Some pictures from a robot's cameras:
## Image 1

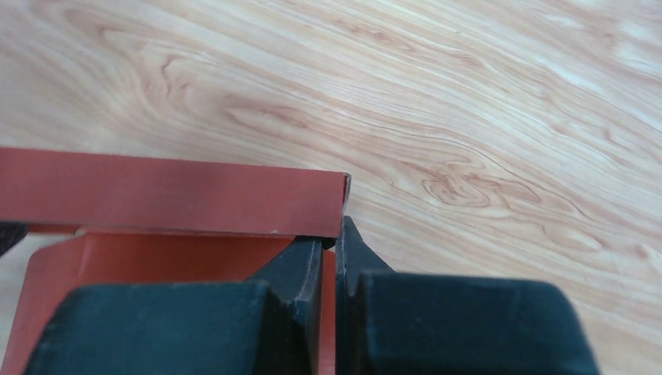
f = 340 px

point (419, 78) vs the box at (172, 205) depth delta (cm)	11.5
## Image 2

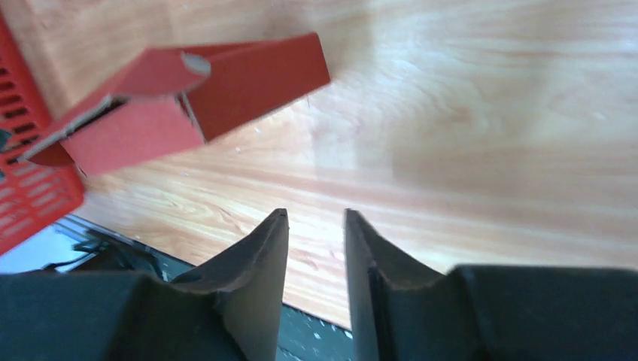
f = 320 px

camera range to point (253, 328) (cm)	6.8
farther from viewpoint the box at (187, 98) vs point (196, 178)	point (196, 178)
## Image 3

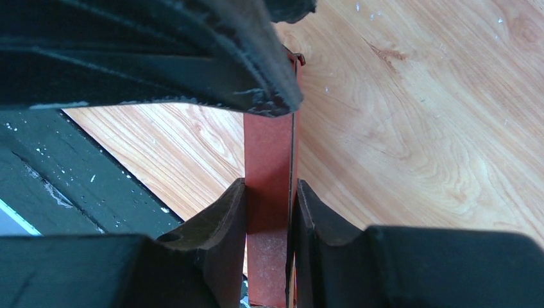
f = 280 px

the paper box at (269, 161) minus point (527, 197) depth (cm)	-6.2
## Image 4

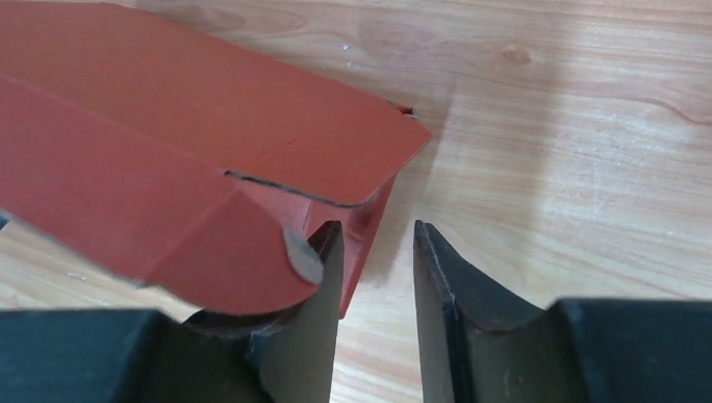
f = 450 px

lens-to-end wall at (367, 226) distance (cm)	17.7
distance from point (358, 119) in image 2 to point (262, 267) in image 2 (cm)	10.0
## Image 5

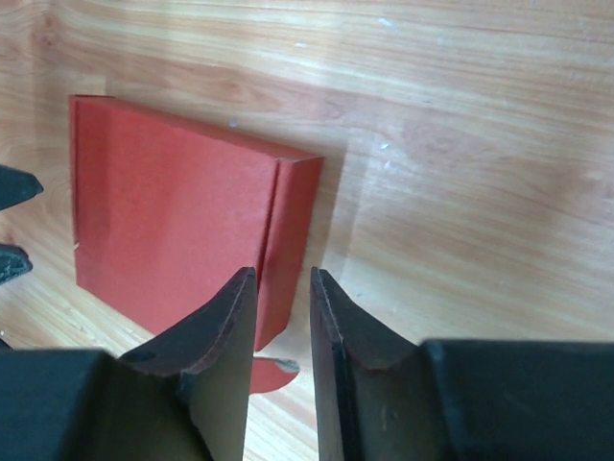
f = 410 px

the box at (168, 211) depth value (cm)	17.4
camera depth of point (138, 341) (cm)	25.3
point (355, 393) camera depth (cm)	5.1
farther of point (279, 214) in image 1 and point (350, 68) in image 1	point (350, 68) in image 1
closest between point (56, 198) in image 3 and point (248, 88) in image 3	point (248, 88) in image 3
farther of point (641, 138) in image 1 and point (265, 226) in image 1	point (641, 138) in image 1
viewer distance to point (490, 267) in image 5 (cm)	13.9
